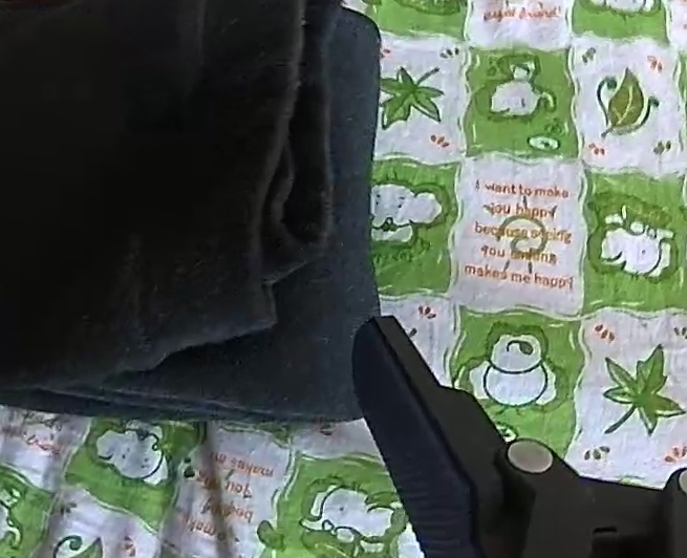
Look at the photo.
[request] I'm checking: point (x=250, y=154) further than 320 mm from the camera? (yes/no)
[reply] no
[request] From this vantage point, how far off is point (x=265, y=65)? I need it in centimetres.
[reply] 14.6
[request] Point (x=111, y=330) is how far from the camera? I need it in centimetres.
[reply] 14.6
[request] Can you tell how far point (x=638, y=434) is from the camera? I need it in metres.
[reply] 0.172
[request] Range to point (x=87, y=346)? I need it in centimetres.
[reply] 15.0
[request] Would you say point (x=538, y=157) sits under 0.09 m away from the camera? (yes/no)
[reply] no
